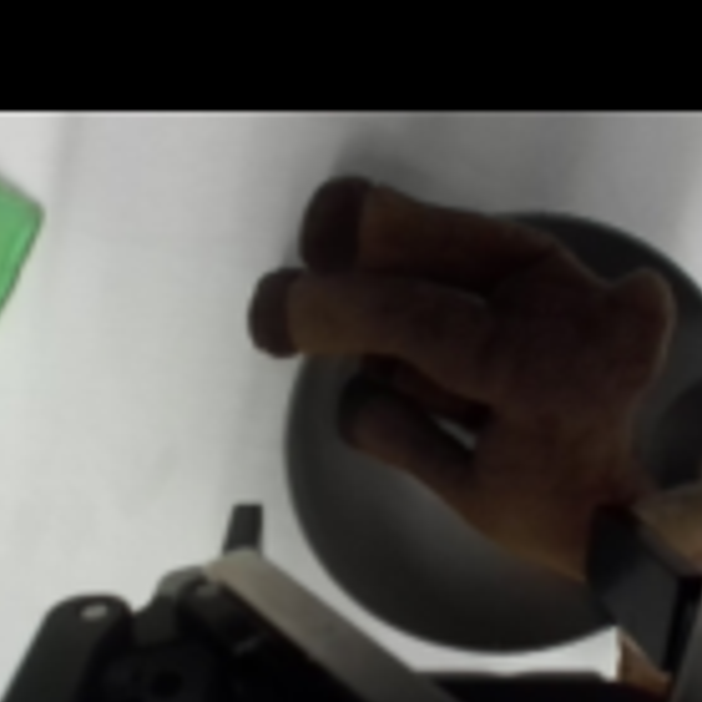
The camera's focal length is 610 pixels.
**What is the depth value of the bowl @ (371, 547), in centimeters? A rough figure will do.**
~24 centimeters

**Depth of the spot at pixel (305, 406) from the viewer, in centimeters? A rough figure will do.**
~23 centimeters

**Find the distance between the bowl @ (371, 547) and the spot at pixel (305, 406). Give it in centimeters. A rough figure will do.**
~7 centimeters

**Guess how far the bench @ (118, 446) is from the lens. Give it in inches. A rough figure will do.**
~11 inches

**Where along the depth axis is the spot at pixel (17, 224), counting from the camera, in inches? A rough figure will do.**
~10 inches

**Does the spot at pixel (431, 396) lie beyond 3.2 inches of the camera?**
yes

